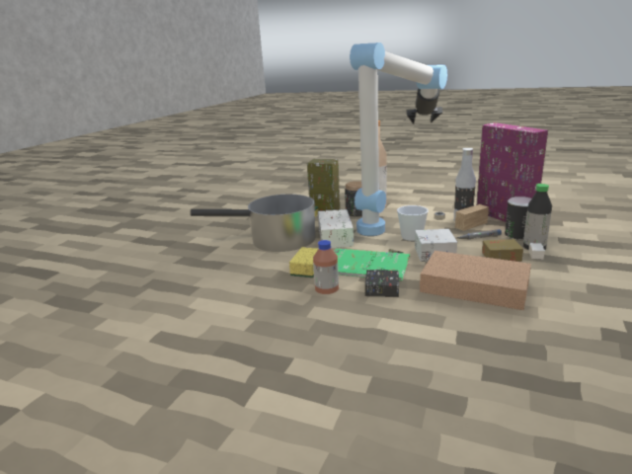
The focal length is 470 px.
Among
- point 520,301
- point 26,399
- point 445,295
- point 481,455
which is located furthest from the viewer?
point 445,295

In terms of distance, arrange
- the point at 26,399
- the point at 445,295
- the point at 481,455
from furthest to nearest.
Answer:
1. the point at 445,295
2. the point at 26,399
3. the point at 481,455

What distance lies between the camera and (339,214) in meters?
1.45

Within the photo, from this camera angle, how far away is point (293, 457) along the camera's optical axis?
26.52 inches

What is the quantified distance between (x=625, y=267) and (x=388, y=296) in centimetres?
60.4

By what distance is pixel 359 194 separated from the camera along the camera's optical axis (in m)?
1.41

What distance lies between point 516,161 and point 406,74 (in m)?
0.42

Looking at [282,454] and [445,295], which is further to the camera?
[445,295]

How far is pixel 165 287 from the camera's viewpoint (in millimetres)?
1189

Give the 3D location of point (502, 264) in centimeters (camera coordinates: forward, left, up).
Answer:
(109.7, -43.8, -6.4)

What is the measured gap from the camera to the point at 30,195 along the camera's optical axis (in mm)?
2105

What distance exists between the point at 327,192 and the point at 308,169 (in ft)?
0.33

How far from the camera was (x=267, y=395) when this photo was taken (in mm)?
798

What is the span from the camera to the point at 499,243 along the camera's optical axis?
1.24 meters

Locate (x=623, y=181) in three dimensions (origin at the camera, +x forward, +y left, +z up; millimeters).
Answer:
(1796, -1185, 215)

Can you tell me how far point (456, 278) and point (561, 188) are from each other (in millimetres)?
984

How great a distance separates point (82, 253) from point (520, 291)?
4.058 ft

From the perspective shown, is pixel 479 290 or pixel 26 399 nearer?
pixel 26 399

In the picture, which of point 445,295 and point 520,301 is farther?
point 445,295

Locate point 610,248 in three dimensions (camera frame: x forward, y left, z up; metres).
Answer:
(1.254, -0.793, -0.031)

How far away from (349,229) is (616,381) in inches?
29.23

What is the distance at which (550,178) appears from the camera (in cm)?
188.7

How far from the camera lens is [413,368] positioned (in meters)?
0.84
